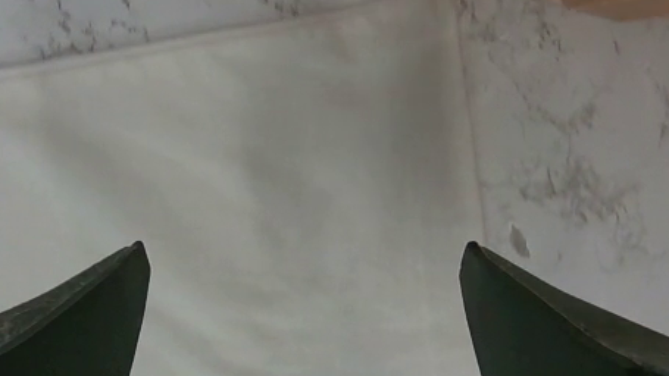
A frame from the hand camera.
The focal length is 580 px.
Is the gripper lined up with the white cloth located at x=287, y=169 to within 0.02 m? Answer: no
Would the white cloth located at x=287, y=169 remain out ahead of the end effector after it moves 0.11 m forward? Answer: no
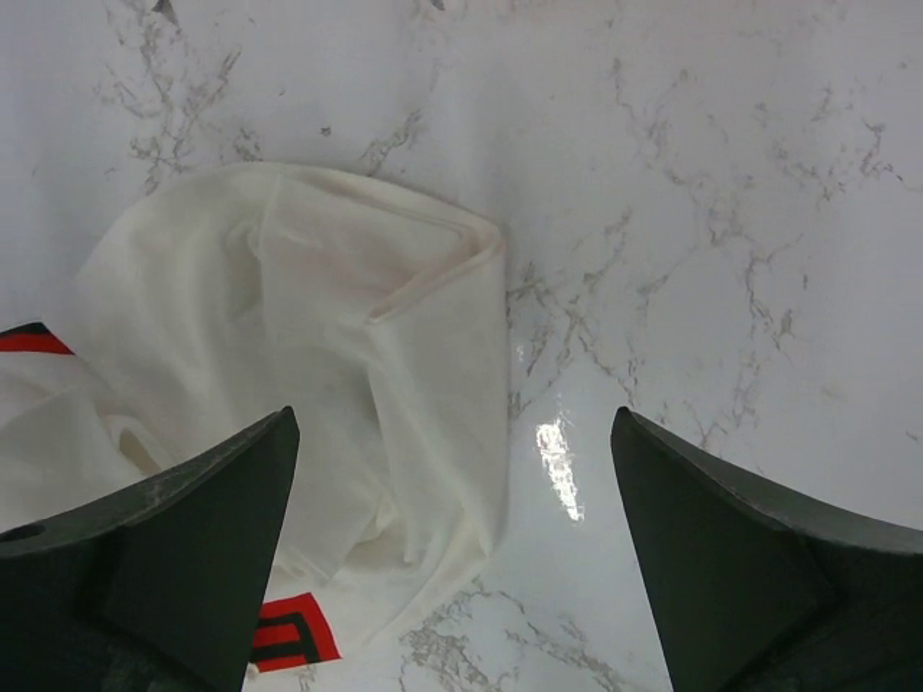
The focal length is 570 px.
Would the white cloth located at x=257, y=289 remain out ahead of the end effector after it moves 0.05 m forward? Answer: yes
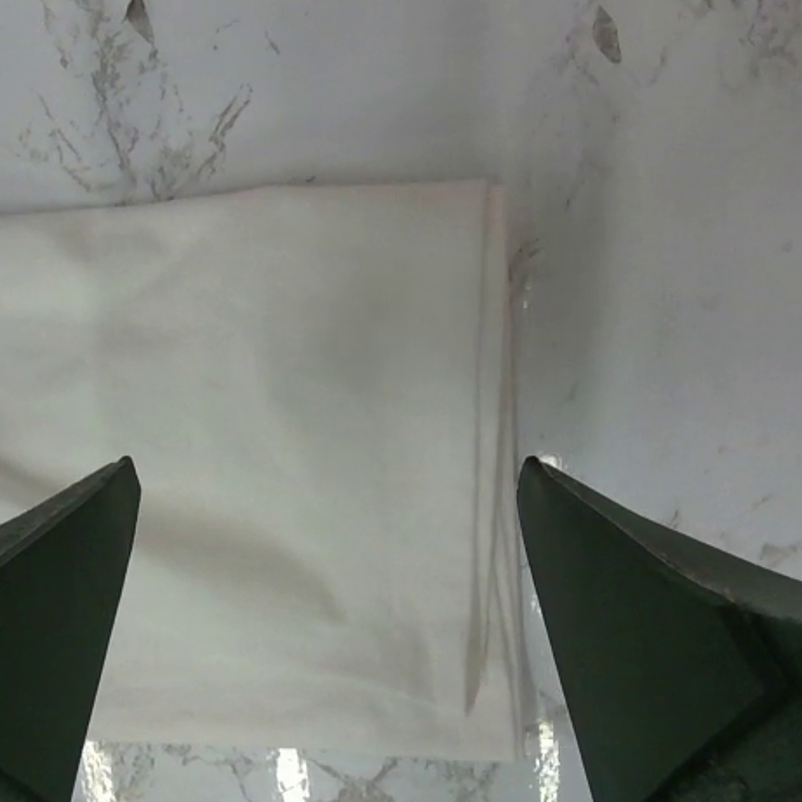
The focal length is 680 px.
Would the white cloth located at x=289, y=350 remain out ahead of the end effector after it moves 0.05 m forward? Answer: yes
